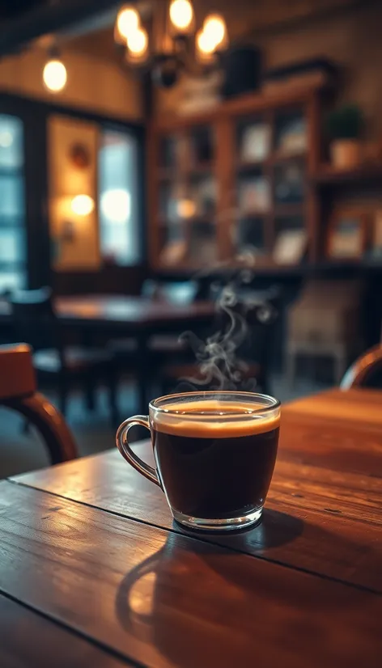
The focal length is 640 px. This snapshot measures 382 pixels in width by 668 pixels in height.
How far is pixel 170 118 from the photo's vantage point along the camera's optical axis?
6691 mm

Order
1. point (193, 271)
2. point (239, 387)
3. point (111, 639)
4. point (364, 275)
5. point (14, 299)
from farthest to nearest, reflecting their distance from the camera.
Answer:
point (193, 271)
point (364, 275)
point (14, 299)
point (239, 387)
point (111, 639)

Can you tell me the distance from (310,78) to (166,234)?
2256mm

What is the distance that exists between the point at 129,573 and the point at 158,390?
14.8 feet

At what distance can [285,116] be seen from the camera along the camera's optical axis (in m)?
5.96

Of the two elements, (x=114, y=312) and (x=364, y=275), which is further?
(x=364, y=275)

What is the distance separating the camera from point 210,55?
343 cm

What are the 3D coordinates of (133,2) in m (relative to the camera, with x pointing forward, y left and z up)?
(4.21, 0.38, 2.19)

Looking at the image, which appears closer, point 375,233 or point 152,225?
point 375,233

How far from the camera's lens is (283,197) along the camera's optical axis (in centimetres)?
601

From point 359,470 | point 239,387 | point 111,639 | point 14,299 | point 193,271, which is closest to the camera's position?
point 111,639

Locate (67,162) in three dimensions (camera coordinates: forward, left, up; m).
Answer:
(6.11, 1.18, 1.64)

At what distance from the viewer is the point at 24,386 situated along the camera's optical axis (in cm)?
100

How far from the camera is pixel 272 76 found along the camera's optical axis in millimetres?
5816

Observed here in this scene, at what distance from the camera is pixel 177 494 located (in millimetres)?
560

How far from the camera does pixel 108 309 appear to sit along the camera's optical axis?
3.74 m

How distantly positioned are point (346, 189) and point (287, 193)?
543 mm

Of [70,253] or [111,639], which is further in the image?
[70,253]

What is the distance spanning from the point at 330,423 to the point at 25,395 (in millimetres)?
469

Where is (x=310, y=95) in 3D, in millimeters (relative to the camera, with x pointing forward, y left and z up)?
(5590, -1042, 2088)

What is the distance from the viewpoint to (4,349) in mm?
995

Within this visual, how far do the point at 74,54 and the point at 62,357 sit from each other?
3.85 m

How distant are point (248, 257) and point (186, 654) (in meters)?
5.81
